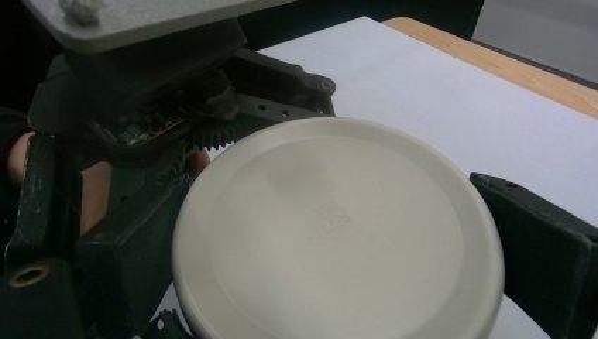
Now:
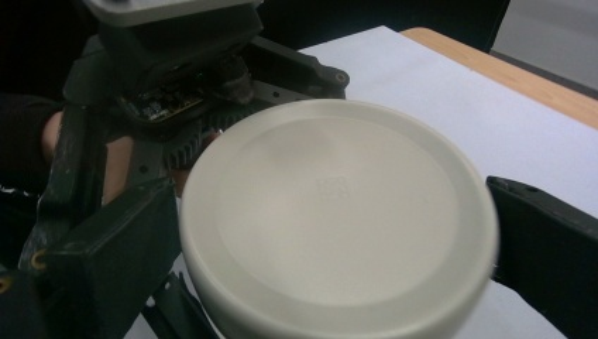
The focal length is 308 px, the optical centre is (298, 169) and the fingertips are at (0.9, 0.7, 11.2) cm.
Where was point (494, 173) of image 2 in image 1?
[478, 165]
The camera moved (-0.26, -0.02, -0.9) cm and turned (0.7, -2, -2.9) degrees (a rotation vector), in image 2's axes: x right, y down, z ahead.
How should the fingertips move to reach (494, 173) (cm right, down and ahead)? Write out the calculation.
Match in image 1: (478, 165)
Lens distortion: small
Corrected for the turn = (478, 165) rotated by (-0.7, 2, 2.9) degrees = (493, 178)
Disparity in y = 178 − 173 = 5 px, too small to triangulate
Depth ≈ 30.3 cm
Right of the camera ≈ 19.5 cm
Down from the camera ≈ 0.4 cm
From the fingertips = (right, down, depth) − fingertips = (19.5, 0.4, 30.3) − (0.9, 0.7, 11.2) = (18.6, -0.3, 19.1) cm
Is that point where the fingertips would close? no
